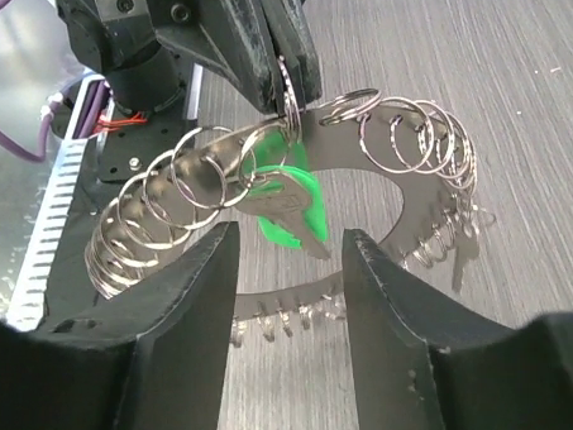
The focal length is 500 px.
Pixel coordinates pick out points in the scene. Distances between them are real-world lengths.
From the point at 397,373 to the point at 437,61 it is 44.2 centimeters.
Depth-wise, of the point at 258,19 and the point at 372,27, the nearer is the point at 258,19.
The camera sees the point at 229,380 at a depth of 33.1 centimeters.
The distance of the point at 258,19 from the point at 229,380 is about 26.3 centimeters.
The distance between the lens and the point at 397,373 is 7.0 centimeters.
